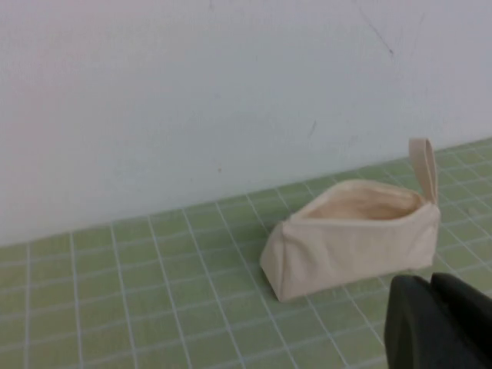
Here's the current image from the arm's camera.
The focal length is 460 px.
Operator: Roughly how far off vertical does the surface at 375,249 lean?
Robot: About 7 deg.
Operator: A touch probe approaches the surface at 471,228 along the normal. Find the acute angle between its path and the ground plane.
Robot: About 90 deg.
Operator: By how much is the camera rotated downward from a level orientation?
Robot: About 34 deg.
